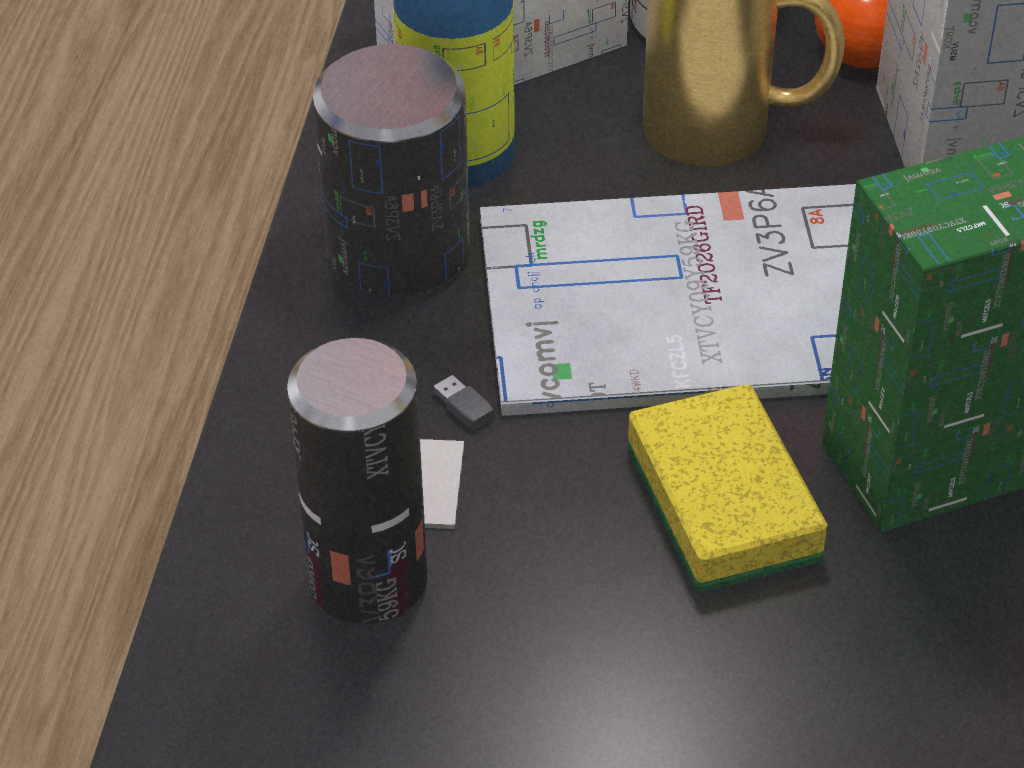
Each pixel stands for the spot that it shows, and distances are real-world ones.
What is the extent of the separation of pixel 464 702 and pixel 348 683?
5.2cm

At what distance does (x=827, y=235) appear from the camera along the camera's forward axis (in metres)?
1.169

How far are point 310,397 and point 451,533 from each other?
15.0 centimetres

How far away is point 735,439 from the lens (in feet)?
3.435

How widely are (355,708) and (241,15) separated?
173.3cm

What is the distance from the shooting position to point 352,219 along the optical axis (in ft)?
3.665

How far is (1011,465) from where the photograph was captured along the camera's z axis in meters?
1.041

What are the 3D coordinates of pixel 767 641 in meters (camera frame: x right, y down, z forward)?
(0.113, 0.113, 0.997)

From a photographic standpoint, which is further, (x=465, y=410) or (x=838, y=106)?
(x=838, y=106)

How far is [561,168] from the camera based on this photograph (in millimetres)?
1222

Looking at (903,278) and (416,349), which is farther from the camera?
(416,349)

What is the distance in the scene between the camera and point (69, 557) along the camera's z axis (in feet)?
6.671

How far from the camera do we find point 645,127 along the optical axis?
1.236m

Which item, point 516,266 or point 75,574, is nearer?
point 516,266

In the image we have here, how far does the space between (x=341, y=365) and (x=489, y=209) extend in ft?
0.902

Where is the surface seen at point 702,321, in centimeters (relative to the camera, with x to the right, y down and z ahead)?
(9.5, -3.1, 112.6)

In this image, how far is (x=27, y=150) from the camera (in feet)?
7.974

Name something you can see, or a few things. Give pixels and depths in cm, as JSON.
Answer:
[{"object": "USB stick", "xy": [464, 403], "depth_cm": 108.9}, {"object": "can", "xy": [393, 169], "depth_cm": 108.7}]
